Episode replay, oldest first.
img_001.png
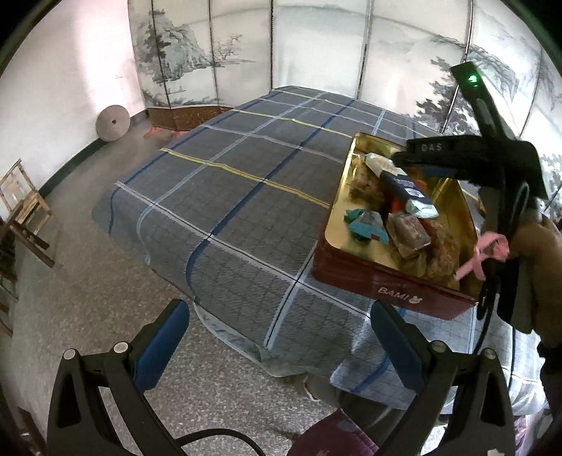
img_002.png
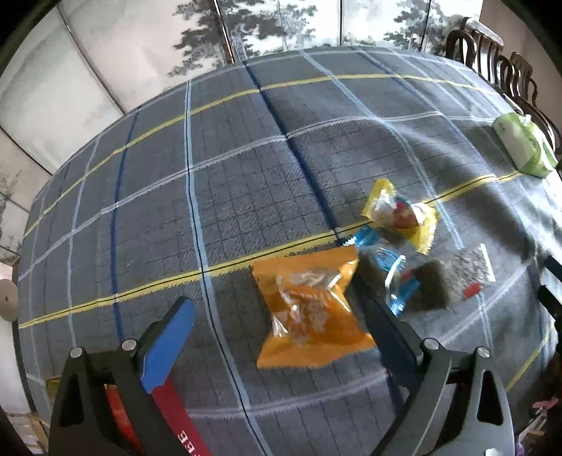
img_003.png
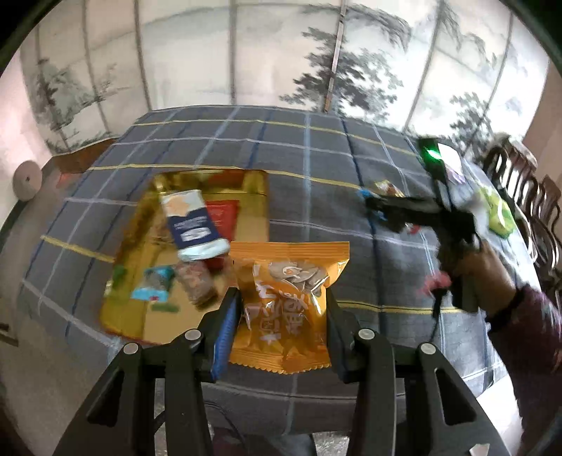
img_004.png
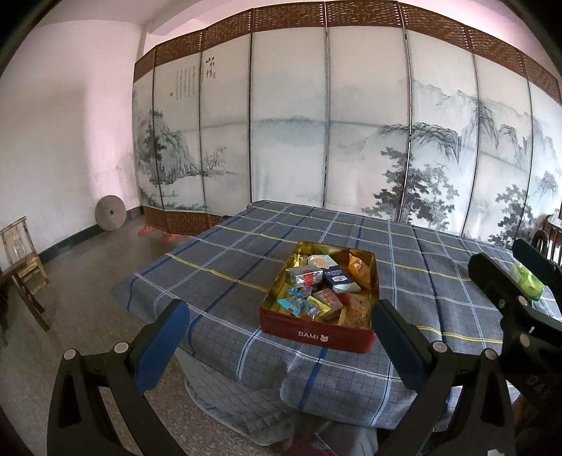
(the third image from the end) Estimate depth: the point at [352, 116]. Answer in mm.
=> It's about 192 mm away.
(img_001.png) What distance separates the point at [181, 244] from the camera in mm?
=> It's roughly 213 mm from the lens.
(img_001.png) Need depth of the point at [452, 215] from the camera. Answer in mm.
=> Its depth is about 234 mm.
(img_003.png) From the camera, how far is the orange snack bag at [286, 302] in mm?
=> Estimated at 98 mm.
